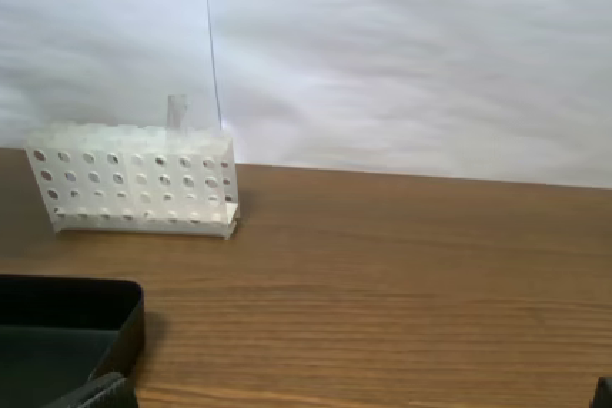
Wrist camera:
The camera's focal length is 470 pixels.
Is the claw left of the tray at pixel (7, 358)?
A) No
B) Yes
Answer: A) No
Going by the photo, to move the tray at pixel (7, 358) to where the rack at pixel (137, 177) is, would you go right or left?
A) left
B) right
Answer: B) right
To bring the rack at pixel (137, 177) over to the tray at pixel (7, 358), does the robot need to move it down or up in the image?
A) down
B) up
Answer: A) down
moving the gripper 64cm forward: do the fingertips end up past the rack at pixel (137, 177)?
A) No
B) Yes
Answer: B) Yes
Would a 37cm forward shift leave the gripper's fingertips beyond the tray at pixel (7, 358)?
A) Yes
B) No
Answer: A) Yes
